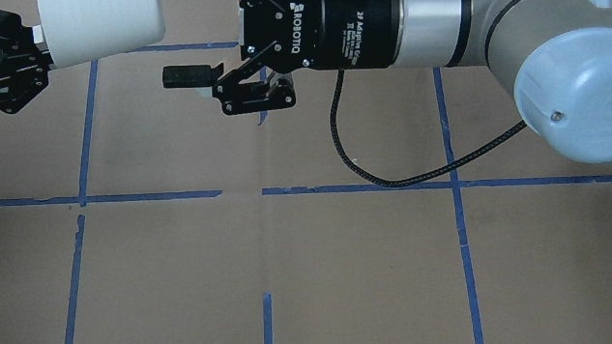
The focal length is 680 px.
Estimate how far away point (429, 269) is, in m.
0.83
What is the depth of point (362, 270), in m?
0.83
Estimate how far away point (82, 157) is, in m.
0.92
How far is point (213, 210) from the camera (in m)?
0.88
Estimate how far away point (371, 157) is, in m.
0.90
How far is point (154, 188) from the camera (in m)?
0.90
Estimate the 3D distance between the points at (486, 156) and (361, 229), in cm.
19.8
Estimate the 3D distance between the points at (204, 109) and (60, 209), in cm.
23.8
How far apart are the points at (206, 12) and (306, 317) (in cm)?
48.4
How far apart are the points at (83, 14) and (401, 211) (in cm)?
51.6
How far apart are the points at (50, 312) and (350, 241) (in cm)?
38.2
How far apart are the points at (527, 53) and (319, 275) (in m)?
0.46
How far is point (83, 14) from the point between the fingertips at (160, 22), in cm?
5.6
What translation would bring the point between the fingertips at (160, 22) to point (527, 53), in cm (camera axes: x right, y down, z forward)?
23.6, 4.2, -8.8
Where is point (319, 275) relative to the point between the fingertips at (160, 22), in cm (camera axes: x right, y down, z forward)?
15.2, 22.3, 33.1
